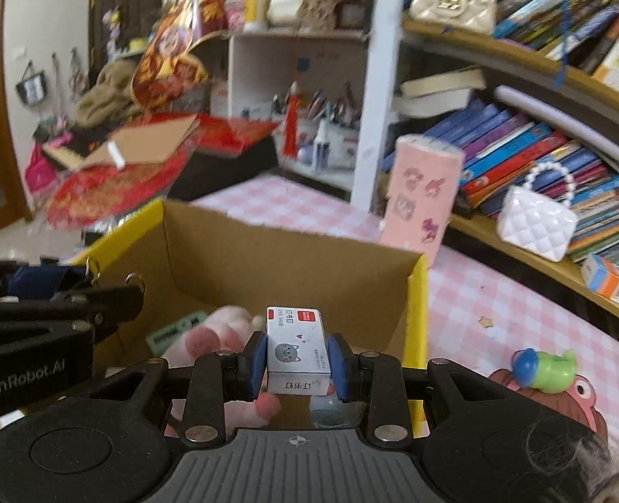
Camera-to-pink plush toy near x=217, y=335 range? Tell me briefly.
Somewhere near 18.9 cm.

If I'm looking through this camera, how far away is the open yellow cardboard box near x=417, y=304? Answer in a sentence.
I'd say 19.2 cm.

How much distance separates the camera from the small white staple box near x=296, y=343? Tell me briefly.
Maybe 12.6 cm.

Is the tall pink sticker-covered cylinder near x=423, y=197 or is the spot at x=251, y=324 the farther one from the camera? Answer in a sentence.
The tall pink sticker-covered cylinder near x=423, y=197 sits farther back.

What's the z-distance of the white quilted purse near x=538, y=223 from the camera? Answer in a sentence.
It's 38.2 cm away.

The spot at x=171, y=142 — depth? Tell me briefly.
Somewhere near 60.4 cm.

How far off is the open yellow cardboard box near x=417, y=304 from the pink plush toy near x=217, y=335? Answer in a sentence.
They're about 12.6 cm apart.

